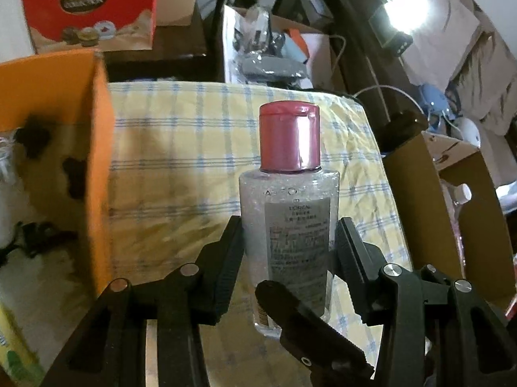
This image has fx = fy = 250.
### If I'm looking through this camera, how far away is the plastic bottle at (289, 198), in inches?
3.9 in

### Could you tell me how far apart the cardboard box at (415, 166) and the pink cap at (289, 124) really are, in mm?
285 mm

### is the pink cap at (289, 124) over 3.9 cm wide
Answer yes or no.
no

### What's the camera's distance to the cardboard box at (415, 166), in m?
0.322 m

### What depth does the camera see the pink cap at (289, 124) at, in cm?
10.3 cm

